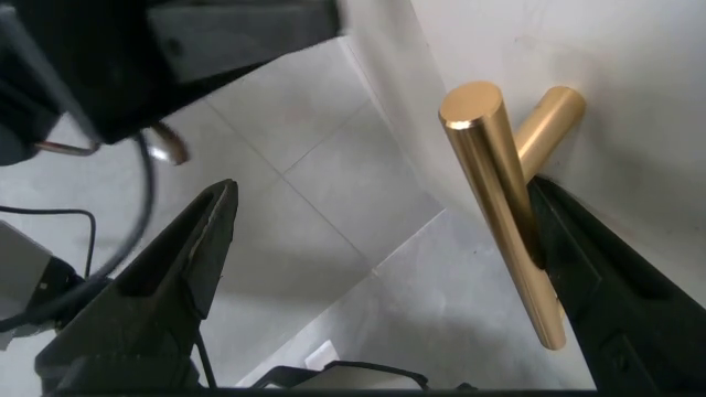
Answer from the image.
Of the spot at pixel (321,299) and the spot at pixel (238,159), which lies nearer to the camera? the spot at pixel (238,159)
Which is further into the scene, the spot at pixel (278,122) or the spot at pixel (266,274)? the spot at pixel (266,274)
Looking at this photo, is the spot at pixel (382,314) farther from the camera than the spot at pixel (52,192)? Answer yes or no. yes
